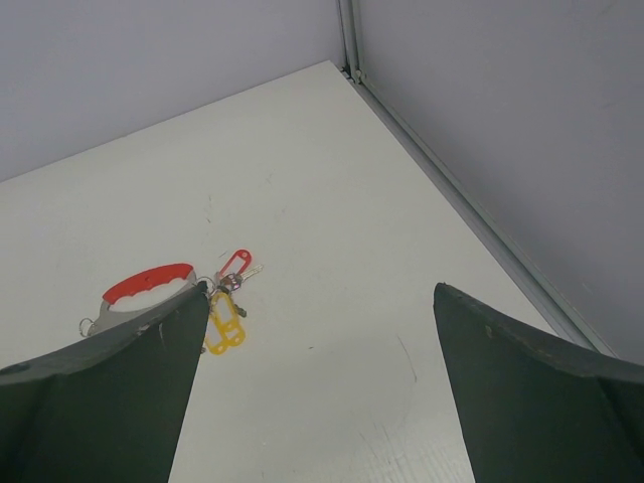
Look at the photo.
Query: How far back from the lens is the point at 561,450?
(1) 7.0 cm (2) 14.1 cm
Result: (1) 7.0 cm
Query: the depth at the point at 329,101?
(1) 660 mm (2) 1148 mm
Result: (1) 660 mm
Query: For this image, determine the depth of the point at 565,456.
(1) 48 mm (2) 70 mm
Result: (2) 70 mm
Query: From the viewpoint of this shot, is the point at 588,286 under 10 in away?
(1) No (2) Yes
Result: (1) No
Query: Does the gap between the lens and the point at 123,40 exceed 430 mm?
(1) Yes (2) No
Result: (1) Yes
